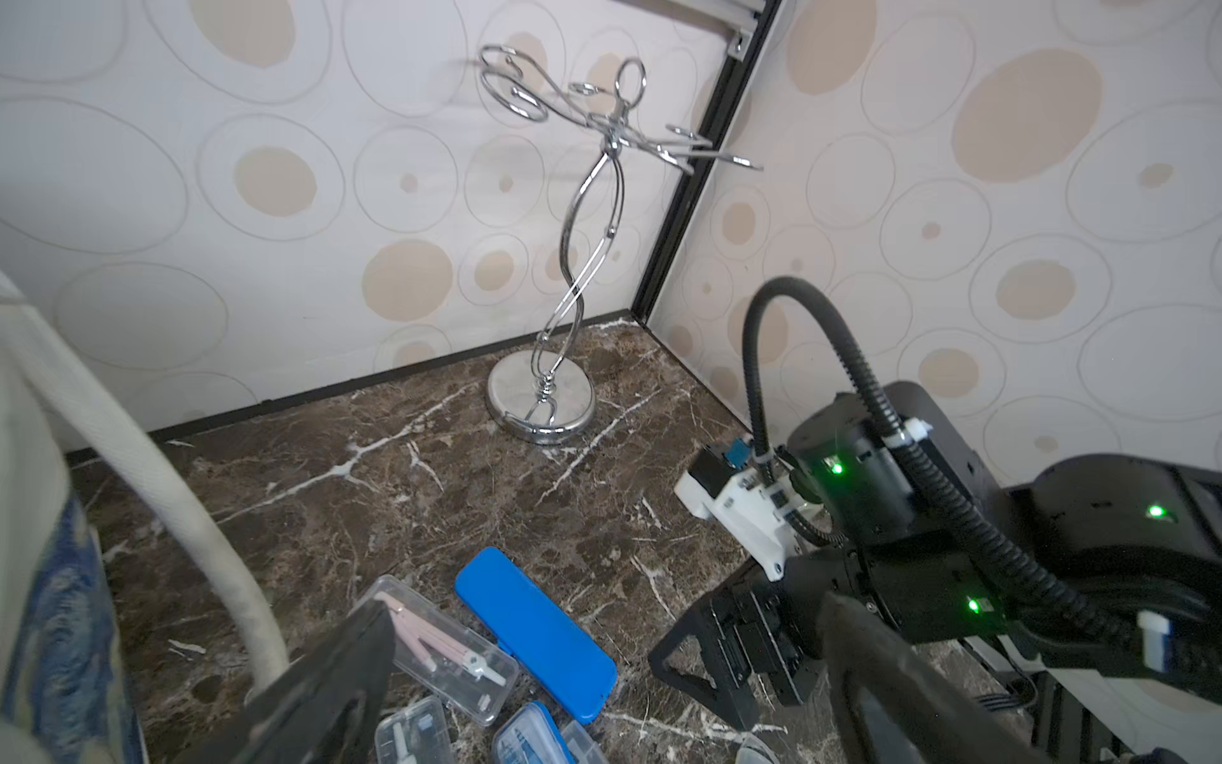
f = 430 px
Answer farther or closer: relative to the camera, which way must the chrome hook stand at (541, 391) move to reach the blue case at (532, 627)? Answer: closer
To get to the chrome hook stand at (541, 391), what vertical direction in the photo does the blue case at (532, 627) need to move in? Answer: up
